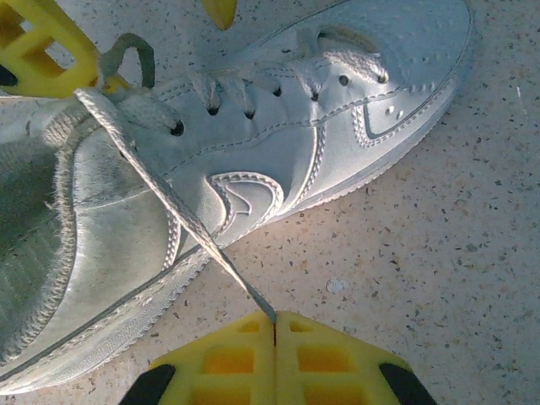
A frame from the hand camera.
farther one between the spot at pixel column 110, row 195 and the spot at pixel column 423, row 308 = spot at pixel column 423, row 308
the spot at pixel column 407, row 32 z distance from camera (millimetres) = 133
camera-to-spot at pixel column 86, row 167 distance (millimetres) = 81
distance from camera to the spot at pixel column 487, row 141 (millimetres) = 180
